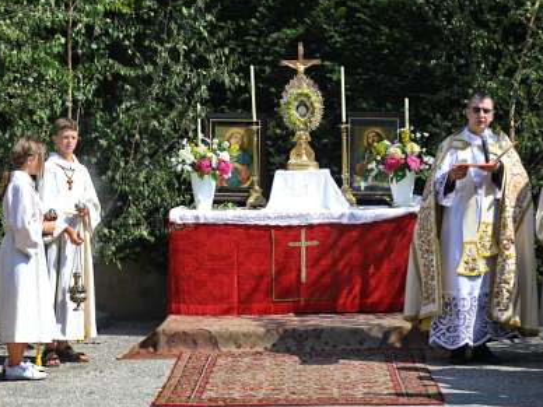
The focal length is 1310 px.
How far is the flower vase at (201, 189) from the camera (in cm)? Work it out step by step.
Edges: (194, 172), (199, 210)
Actual size ≈ 35.8 cm
Size in the image = sqrt((199 - 194)^2 + (210 - 172)^2) = 38 px
Distance from the camera = focal length * actual size / size in the image = 1310 * 35.8 / 38 = 1234.2 cm
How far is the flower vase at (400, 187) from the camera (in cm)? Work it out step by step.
Edges: (408, 172), (408, 206)
Actual size ≈ 31.9 cm
Size in the image = 206 - 172 = 34 px
Distance from the camera = focal length * actual size / size in the image = 1310 * 31.9 / 34 = 1229.1 cm
